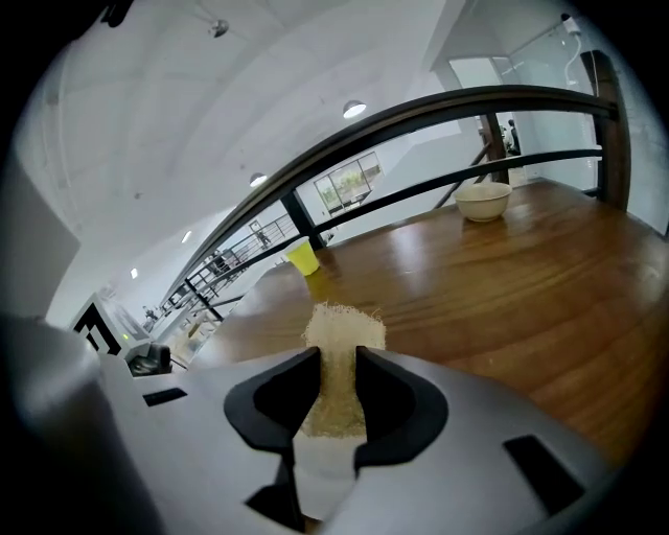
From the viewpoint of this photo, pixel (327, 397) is 99mm away.
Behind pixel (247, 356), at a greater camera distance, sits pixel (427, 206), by 1443mm.
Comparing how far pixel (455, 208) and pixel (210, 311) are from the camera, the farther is pixel (210, 311).
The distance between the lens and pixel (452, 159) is 1359mm.
